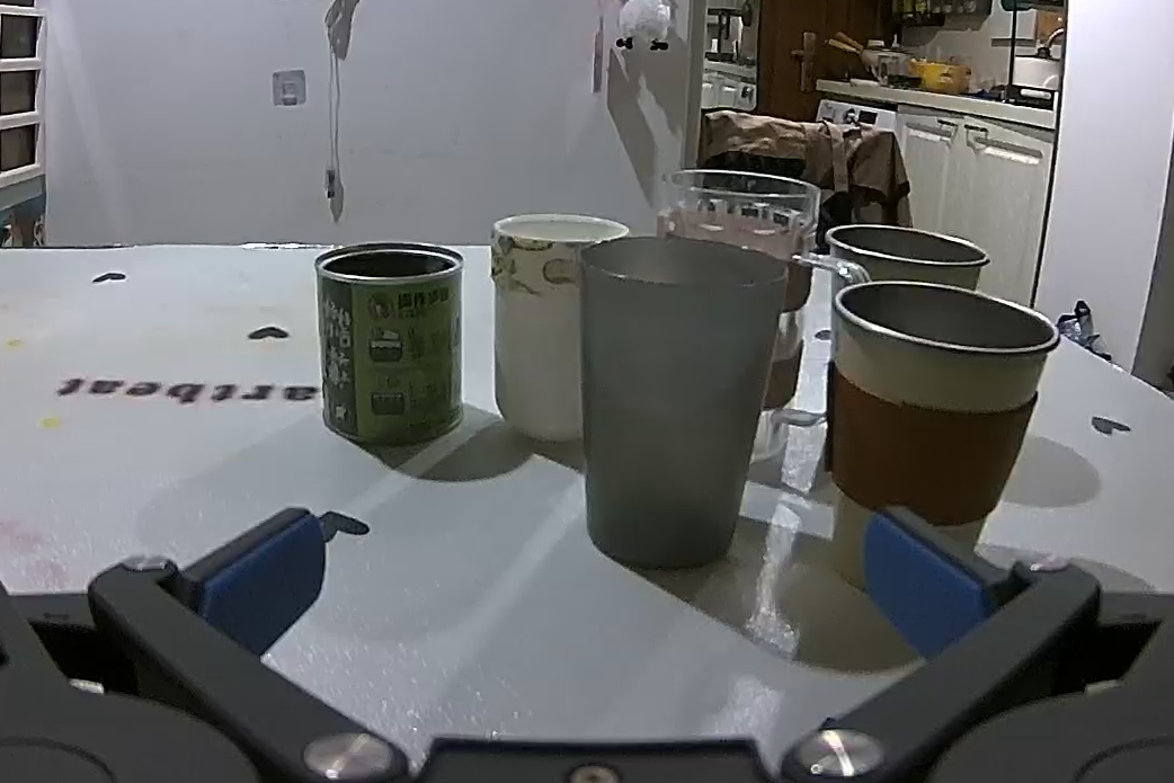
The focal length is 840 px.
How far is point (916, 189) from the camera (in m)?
2.53
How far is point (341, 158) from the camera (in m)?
1.29
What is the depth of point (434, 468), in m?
0.37
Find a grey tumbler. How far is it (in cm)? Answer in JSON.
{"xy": [675, 393], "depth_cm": 27.6}
